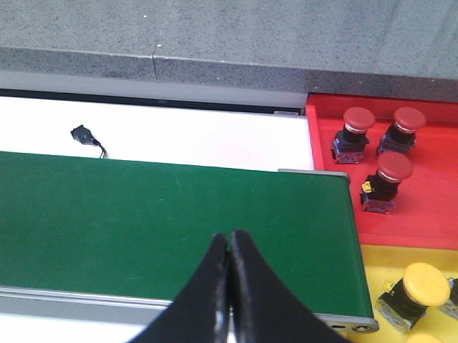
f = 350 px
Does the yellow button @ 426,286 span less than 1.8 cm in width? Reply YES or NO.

NO

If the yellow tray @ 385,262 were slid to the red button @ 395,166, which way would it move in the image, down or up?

up

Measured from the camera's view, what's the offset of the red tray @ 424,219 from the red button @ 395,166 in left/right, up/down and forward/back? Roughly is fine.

5 cm to the right; 7 cm down; 4 cm forward

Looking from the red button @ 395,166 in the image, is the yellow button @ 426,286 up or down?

down

